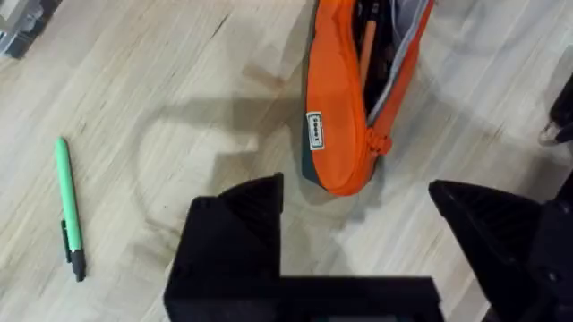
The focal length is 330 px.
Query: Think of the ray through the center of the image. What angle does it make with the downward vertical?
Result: ~9 degrees
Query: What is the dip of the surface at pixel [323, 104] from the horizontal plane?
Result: ~62 degrees
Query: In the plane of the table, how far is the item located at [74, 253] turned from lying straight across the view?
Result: ~83 degrees
